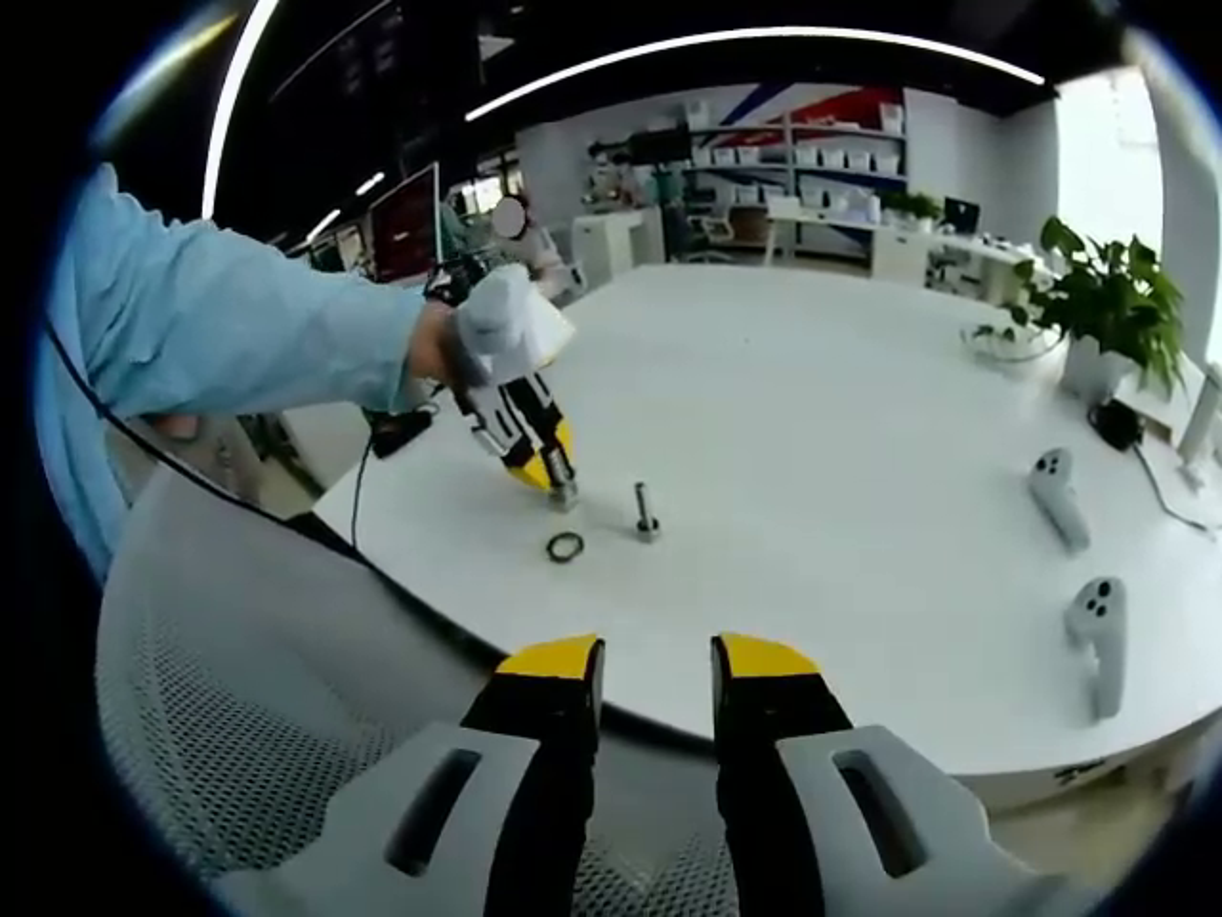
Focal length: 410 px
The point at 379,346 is 21.3 centimetres above the work surface.
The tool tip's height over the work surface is 15.1 centimetres.
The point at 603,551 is 0.0 centimetres above the work surface.
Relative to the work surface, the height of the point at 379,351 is 21.0 centimetres.
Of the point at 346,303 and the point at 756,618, the point at 346,303 is higher.
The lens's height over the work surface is 27.4 centimetres.
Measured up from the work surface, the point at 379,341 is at 21.6 centimetres.
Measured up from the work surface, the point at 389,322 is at 22.6 centimetres.
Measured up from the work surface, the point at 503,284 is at 23.1 centimetres.
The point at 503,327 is 20.7 centimetres above the work surface.
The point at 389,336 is 21.6 centimetres above the work surface.
